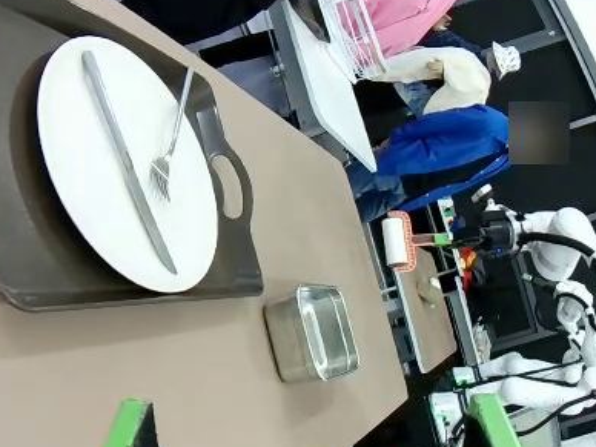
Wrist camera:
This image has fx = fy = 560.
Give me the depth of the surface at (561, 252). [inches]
44.3
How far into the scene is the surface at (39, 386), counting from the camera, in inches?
13.4
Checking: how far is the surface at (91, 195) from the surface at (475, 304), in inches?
192.4
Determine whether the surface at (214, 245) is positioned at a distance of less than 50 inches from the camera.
yep
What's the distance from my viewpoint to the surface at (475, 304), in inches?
193.5
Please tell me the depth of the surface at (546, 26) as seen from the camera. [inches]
187.7
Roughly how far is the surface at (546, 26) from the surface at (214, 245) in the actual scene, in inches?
205.3
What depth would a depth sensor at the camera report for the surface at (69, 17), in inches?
18.5
